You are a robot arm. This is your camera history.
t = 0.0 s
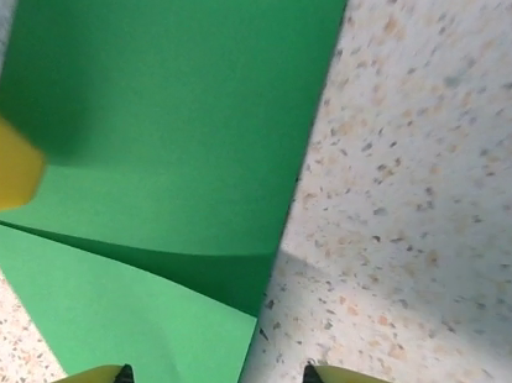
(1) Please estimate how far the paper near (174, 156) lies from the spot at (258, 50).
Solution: 0.043 m
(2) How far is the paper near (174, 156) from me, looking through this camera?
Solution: 0.152 m
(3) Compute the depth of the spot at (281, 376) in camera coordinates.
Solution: 0.157 m
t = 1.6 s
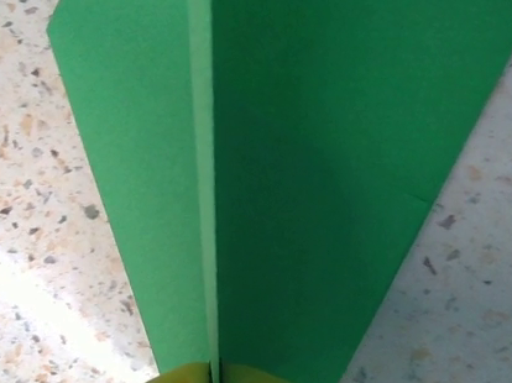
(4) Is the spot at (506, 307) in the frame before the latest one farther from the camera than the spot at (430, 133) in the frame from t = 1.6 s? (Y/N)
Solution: Y
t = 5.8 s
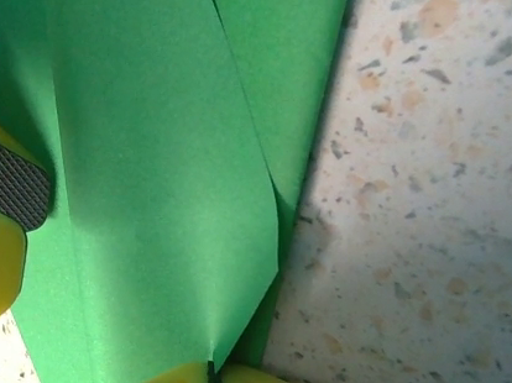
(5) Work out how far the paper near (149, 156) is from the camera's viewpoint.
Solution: 0.090 m
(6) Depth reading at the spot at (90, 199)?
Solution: 0.101 m
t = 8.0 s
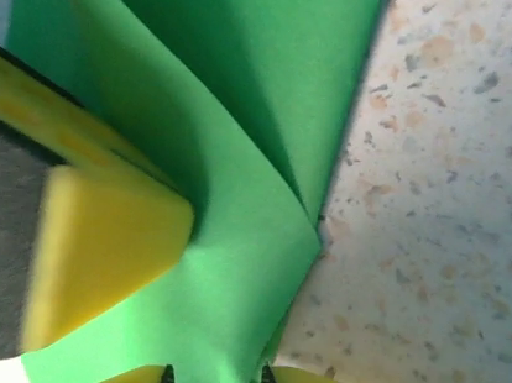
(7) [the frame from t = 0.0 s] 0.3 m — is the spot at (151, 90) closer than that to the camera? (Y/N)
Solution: Y
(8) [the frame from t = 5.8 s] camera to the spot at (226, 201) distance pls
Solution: 0.083 m
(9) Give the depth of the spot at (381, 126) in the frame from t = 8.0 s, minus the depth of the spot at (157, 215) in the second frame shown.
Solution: -0.028 m
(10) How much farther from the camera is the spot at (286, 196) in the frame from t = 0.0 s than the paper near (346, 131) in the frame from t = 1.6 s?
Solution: 0.054 m
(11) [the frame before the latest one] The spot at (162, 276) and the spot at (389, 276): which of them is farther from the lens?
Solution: The spot at (162, 276)
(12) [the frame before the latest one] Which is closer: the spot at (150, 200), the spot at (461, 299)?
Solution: The spot at (461, 299)
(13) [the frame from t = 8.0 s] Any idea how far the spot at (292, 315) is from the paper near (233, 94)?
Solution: 0.046 m
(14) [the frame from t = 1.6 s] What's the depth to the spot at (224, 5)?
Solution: 0.109 m
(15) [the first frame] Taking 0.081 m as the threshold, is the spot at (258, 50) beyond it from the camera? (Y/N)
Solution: Y
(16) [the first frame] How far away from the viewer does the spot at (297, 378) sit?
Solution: 0.156 m
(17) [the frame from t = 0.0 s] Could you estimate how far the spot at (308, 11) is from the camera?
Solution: 0.158 m
